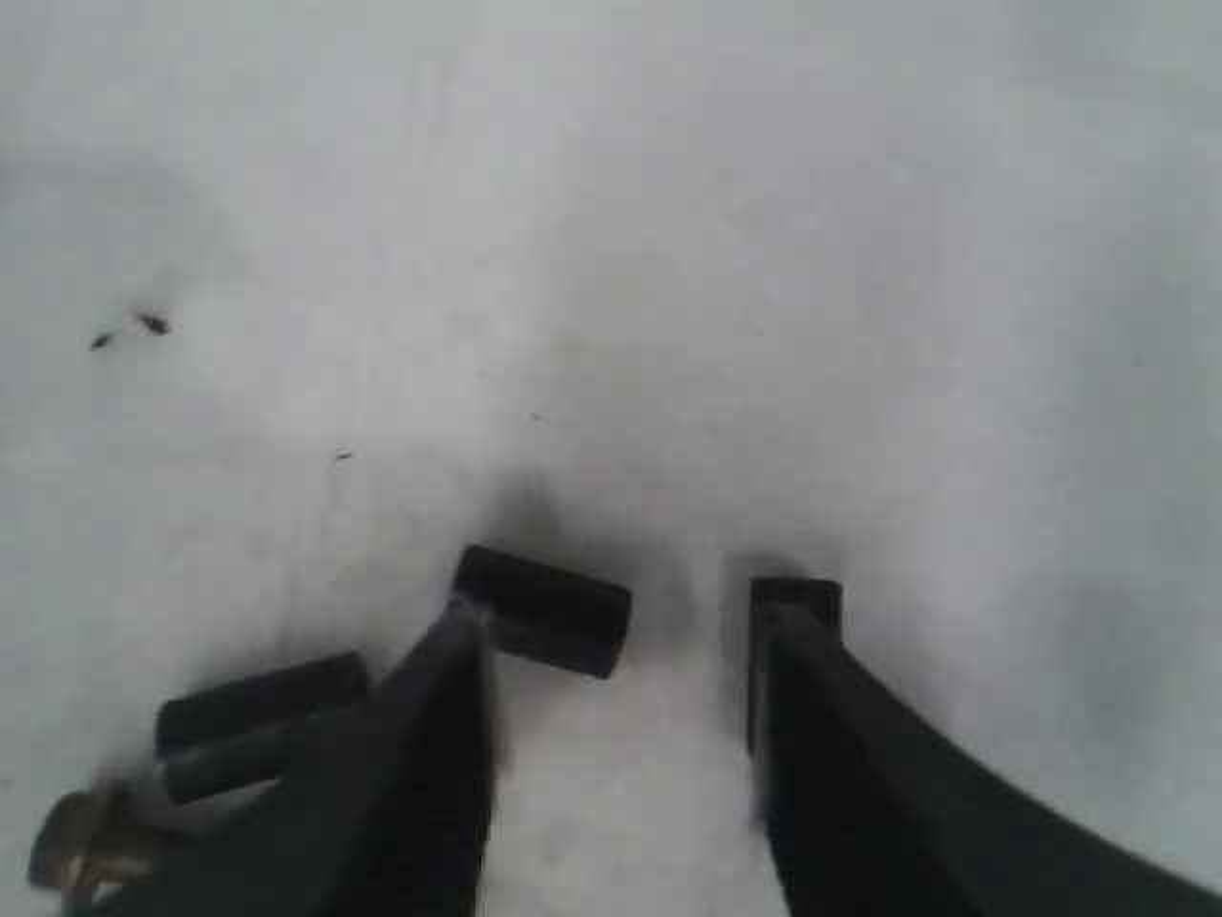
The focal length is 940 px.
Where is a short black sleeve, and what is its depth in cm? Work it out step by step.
Position in the image: (545, 614)
Opposite edges: (453, 587), (625, 637)
Size in pixels = √((625 − 453)² + (637 − 587)²) = 179 px
Real size ≈ 3.3 cm
Distance = focal length × real size ÷ size in pixels = 940 × 3.3 ÷ 179 = 17.3 cm
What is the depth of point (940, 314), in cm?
21.6
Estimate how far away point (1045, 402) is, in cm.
21.4
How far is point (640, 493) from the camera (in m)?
0.20
